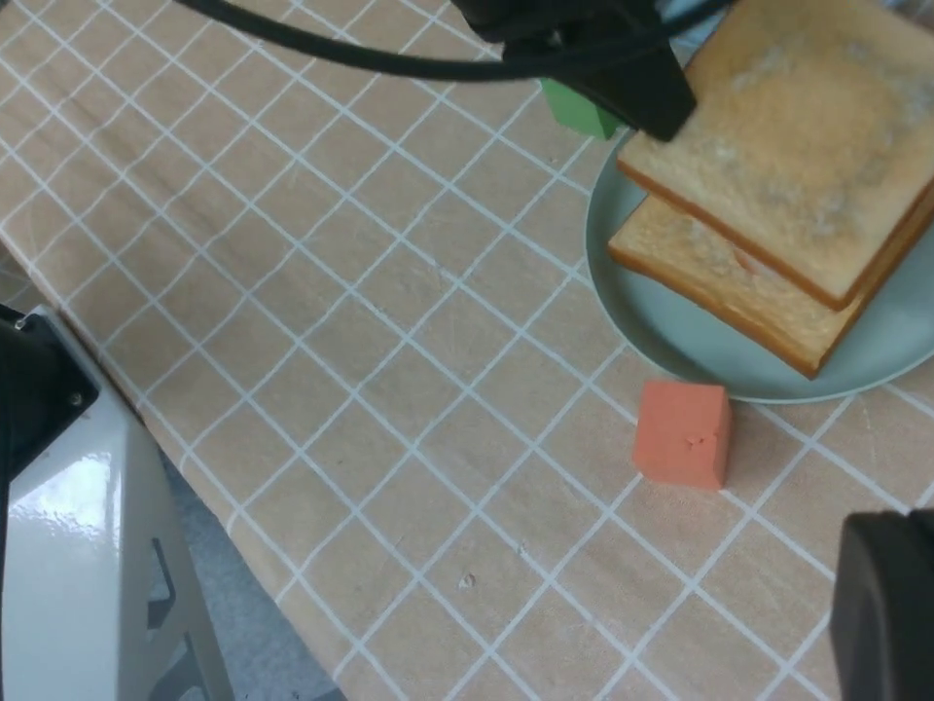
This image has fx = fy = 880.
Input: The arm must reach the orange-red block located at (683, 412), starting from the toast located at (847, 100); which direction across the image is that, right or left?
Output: left
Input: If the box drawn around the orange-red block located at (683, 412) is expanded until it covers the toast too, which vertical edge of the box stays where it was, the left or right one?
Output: left
